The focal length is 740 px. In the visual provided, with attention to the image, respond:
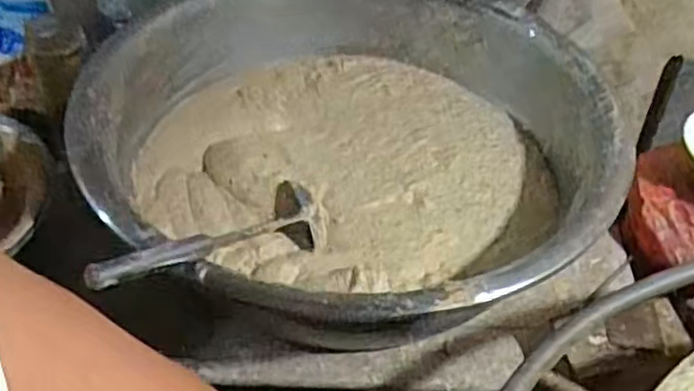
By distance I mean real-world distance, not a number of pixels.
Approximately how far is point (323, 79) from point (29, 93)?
39.8 centimetres

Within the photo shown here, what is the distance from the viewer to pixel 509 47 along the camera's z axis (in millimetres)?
1014

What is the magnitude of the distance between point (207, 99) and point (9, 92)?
294mm

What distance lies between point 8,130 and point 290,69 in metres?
0.366

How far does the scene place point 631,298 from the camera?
0.639 m

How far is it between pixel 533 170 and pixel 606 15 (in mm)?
253

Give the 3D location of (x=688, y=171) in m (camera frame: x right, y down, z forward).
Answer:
(0.456, -0.032, 0.970)

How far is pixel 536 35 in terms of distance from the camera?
0.976 meters

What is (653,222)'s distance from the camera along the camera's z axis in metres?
0.875

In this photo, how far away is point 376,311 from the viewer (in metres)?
0.617

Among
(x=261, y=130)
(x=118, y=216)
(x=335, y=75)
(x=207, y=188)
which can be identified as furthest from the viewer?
(x=335, y=75)

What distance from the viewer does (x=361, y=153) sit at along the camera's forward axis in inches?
36.82

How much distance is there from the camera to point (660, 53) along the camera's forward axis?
1.130 m

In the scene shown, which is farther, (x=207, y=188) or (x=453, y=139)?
(x=453, y=139)

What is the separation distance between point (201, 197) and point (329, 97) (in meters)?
0.268

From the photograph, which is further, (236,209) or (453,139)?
(453,139)

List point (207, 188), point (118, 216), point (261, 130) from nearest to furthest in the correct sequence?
point (118, 216) < point (207, 188) < point (261, 130)

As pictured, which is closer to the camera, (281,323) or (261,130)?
(281,323)

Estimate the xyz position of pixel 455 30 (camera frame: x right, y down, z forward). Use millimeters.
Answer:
(152, -229, 1041)

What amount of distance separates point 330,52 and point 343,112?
15.8 cm

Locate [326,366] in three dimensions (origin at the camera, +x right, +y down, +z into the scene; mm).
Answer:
(-21, 182, 779)

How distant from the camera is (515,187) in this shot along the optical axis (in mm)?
877

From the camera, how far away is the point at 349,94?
1.039 metres
